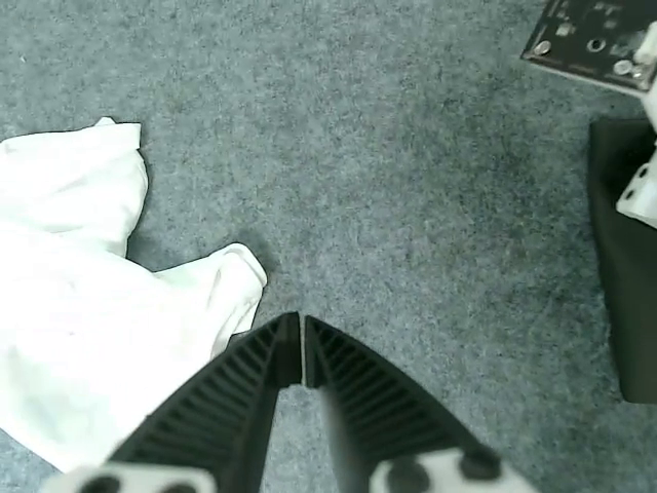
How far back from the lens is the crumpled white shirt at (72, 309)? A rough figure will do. Roughly 32 cm.
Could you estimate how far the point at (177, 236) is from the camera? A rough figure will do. Its depth is about 31 cm.
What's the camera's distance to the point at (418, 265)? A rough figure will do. About 28 cm.
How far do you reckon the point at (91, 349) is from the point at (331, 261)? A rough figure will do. 17 cm
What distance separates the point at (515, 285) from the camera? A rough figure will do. The camera is 27 cm from the point at (515, 285).
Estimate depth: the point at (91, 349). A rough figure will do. I'd estimate 31 cm.
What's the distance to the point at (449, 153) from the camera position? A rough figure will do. Around 28 cm.
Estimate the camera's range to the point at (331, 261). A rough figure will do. 29 cm or so.
